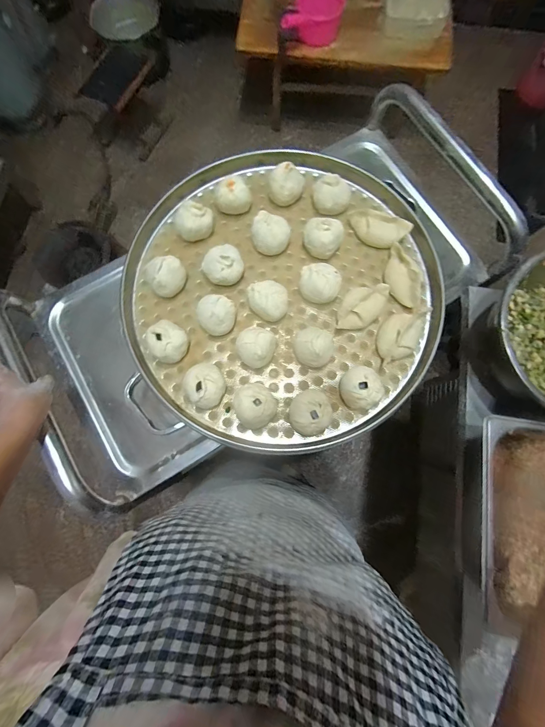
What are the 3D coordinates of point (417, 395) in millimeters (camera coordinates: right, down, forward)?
(547, 121, 1159)

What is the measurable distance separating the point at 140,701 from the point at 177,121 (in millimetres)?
2004

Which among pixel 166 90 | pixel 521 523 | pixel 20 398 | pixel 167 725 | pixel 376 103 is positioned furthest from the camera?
pixel 166 90

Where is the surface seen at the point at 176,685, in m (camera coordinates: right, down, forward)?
(-0.049, 0.164, 0.156)

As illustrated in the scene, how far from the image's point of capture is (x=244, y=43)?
3.961 ft

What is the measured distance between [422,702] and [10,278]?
179.5 centimetres

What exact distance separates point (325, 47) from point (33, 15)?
5.403 ft

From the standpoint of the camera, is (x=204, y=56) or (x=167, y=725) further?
(x=204, y=56)

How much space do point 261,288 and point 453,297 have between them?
1.257 ft

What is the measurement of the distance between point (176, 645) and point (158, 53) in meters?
2.23

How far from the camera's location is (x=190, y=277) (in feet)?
1.68

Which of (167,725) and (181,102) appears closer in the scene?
(167,725)

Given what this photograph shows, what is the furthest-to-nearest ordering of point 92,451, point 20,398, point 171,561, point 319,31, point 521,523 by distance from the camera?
point 319,31 → point 92,451 → point 521,523 → point 20,398 → point 171,561

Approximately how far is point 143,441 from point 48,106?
170.2cm

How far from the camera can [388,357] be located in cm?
46.1

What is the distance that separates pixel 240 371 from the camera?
0.48m

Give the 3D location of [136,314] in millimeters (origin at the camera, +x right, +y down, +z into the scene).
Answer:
(-219, -78, 493)

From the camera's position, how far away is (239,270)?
0.49m

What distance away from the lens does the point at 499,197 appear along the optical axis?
51.0 centimetres

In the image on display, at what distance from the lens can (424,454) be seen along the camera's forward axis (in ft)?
3.64

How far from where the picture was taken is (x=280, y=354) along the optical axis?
0.49 metres

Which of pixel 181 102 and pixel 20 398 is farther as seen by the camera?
pixel 181 102

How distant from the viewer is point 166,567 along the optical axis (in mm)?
221
